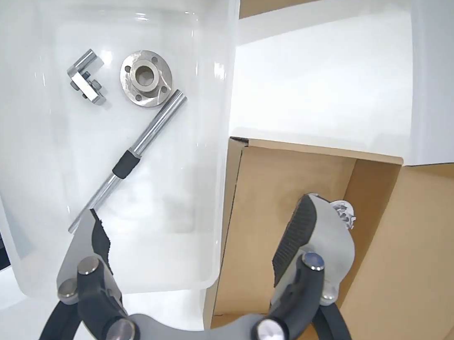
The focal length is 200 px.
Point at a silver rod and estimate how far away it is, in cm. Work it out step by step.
Pixel: (178, 98)
Edges: (133, 152), (182, 93)
Apparent span = sqrt((182 - 133)^2 + (152 - 93)^2) = 77 px
True span: about 9.4 cm
Depth = focal length * true span / apparent span = 200 * 9.4 / 77 = 24.4 cm
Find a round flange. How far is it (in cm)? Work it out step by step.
Pixel: (145, 73)
Edges: (146, 50), (146, 106)
Apparent span = 106 - 50 = 56 px
True span: about 6.2 cm
Depth = focal length * true span / apparent span = 200 * 6.2 / 56 = 22.1 cm
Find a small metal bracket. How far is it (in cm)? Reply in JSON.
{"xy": [89, 88], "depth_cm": 21.3}
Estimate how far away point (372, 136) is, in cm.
29.4
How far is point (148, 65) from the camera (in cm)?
22.1
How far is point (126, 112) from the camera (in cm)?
23.8
